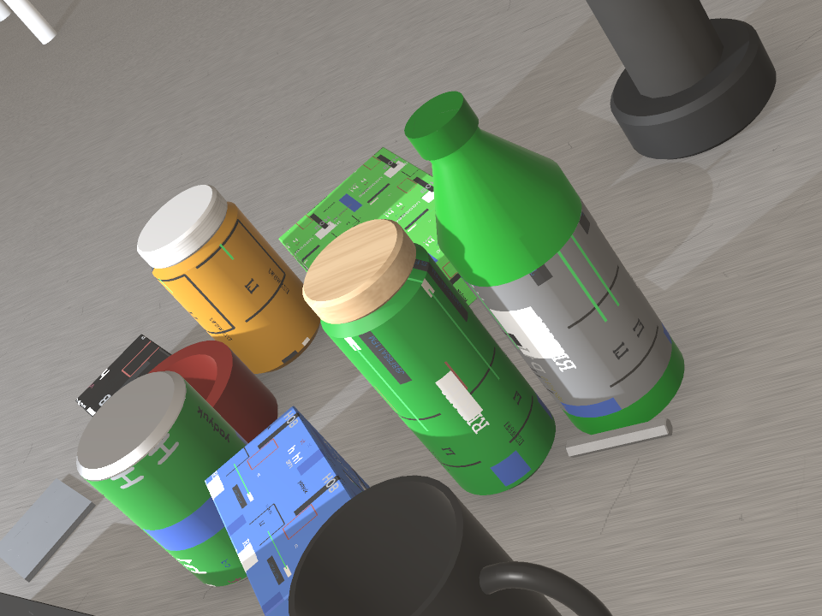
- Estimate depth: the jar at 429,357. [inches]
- around 22.1in
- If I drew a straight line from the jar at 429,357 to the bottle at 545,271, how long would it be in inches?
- around 2.6in
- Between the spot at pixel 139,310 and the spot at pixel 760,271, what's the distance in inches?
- around 22.1in
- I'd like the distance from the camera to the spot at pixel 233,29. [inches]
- around 55.4in
